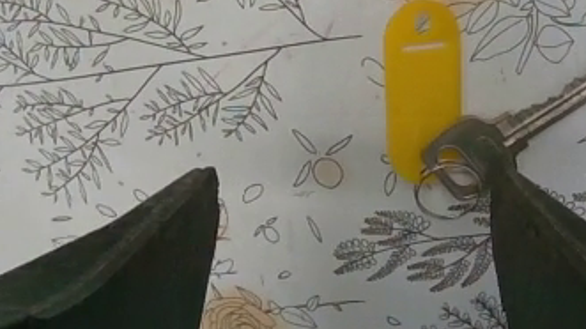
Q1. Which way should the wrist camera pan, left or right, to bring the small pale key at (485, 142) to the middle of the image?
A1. right

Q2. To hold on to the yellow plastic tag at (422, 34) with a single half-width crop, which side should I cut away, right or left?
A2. left

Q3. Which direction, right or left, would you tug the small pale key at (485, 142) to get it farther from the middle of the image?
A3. right

